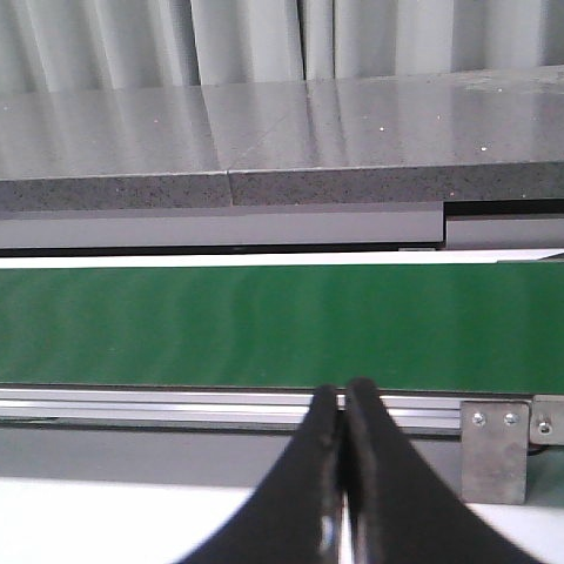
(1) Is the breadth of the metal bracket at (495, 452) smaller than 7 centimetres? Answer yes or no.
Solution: Yes.
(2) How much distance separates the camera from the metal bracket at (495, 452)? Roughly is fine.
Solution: 0.29 metres.
